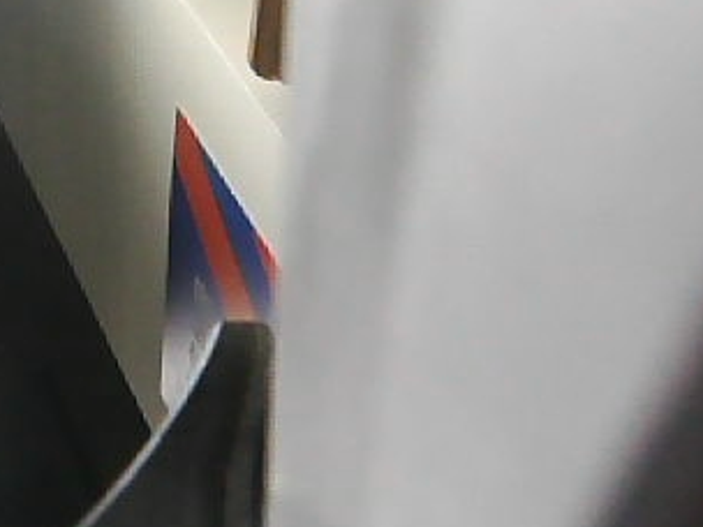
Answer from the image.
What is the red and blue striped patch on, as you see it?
A pale, off-white surface
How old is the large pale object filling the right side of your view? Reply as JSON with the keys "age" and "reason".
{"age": null, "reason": "The photo can't show how old the object is."}
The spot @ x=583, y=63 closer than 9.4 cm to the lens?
yes
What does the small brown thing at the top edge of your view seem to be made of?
Possibly wood
